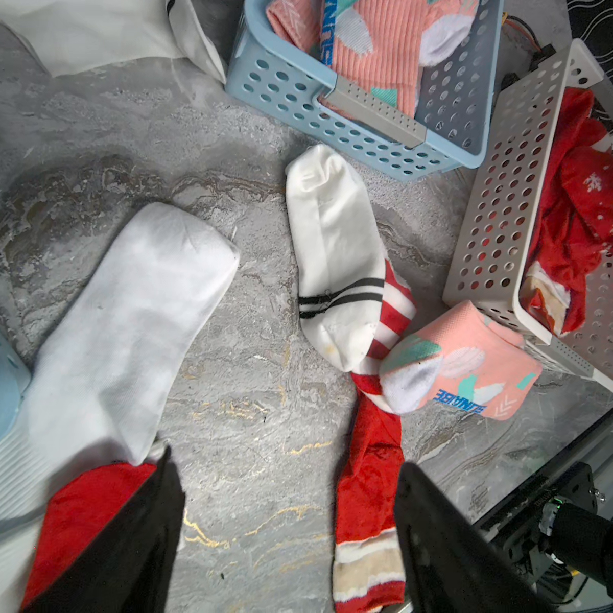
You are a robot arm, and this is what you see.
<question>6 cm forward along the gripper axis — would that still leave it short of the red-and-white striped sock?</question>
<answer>Yep</answer>
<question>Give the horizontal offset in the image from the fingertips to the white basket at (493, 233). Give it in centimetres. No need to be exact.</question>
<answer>20 right</answer>
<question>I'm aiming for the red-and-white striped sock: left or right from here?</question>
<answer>right</answer>
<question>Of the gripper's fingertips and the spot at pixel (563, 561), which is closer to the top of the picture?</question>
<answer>The gripper's fingertips</answer>
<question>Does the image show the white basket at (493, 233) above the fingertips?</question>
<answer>Yep</answer>
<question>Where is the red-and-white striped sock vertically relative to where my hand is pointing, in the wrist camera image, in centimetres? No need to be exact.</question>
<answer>25 down</answer>
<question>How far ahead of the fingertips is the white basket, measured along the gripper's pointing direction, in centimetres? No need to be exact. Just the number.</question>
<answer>26</answer>
